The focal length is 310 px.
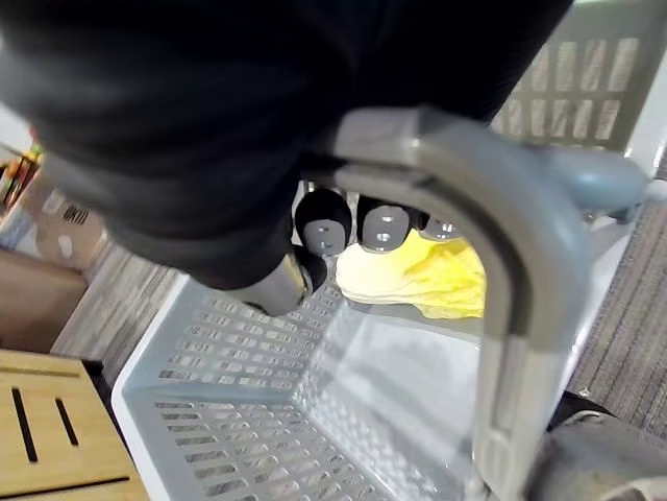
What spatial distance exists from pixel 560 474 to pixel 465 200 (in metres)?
0.146

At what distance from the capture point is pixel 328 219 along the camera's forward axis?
0.100 m

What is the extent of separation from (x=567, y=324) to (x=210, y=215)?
2.73 inches

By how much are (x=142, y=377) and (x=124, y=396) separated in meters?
0.018

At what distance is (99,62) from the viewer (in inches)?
1.54

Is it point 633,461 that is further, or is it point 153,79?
point 633,461

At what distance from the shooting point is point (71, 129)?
0.147 ft

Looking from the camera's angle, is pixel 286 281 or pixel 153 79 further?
pixel 286 281

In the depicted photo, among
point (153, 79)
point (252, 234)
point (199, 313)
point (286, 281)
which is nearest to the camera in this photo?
point (153, 79)

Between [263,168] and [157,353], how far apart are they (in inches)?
10.74

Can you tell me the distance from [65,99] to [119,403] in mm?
296

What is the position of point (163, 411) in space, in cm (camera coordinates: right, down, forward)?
(-14.1, 12.9, 27.2)

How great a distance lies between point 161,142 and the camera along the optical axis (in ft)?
0.155

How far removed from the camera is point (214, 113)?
0.155ft

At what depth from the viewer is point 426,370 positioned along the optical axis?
1.123ft

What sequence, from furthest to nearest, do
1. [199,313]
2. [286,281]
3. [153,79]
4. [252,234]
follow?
[199,313]
[286,281]
[252,234]
[153,79]

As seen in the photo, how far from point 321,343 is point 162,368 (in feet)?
0.631

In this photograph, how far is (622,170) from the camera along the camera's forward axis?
60mm

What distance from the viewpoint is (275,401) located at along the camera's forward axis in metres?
0.383

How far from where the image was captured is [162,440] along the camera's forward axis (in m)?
0.243

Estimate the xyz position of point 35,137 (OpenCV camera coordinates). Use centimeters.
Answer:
(-4.6, -2.0, 4.9)

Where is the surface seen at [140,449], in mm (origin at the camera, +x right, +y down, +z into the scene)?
(-137, 138, 231)

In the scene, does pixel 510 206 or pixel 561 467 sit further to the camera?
pixel 561 467
